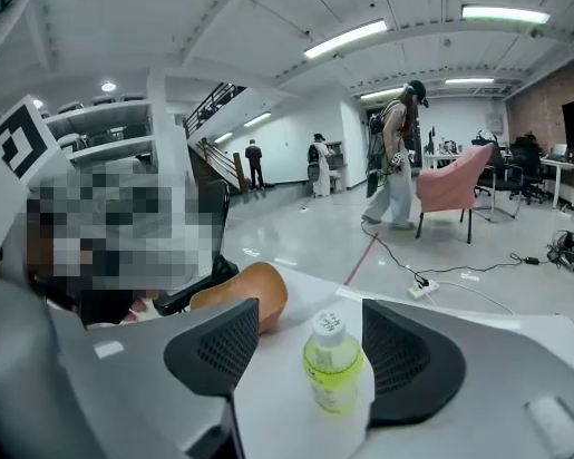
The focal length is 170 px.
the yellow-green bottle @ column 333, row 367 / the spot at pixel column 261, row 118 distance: 5.88 m.
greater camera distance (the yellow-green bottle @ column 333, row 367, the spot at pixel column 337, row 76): The spot at pixel column 337, row 76.
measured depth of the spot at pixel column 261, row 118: 4.69 m.
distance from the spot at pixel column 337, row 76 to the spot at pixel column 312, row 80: 0.59 m.
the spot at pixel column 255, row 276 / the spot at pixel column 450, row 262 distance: 1.34 m.
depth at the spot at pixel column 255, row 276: 0.48 m.
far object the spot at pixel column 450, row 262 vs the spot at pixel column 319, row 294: The spot at pixel column 450, row 262.
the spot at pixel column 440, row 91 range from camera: 2.53 m.
